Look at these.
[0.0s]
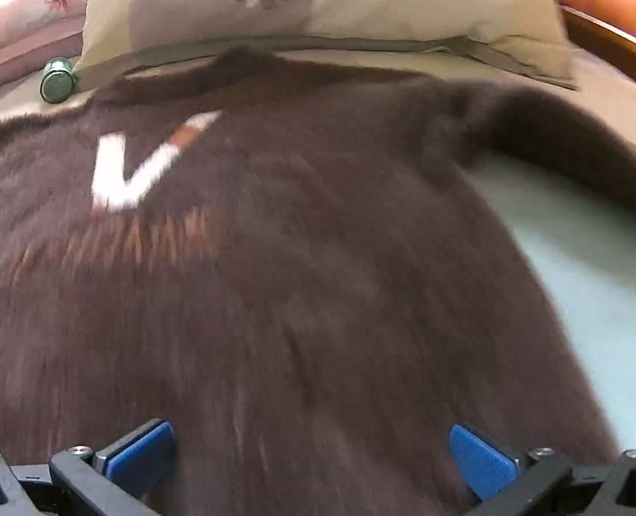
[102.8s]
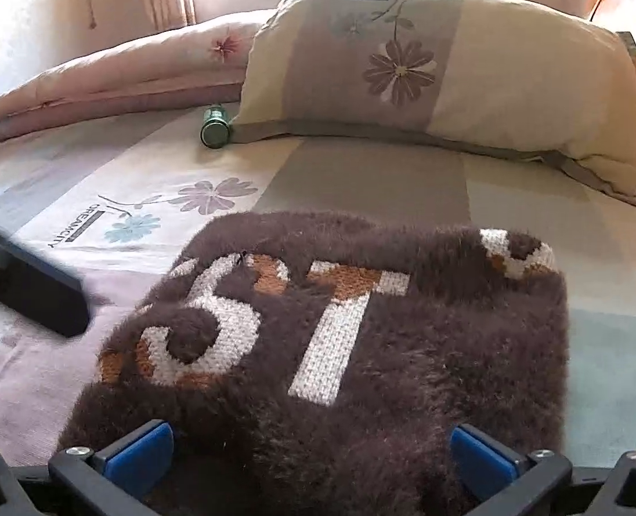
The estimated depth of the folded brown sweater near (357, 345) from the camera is 199mm.
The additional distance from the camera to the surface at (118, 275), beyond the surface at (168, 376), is 253mm.
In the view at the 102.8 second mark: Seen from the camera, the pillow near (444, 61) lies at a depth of 606mm.
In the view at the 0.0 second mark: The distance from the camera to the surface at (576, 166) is 256mm.
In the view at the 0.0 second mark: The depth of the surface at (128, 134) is 324mm.
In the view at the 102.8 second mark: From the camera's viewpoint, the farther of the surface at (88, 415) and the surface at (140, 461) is the surface at (88, 415).
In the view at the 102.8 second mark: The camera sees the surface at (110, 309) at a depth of 387mm.
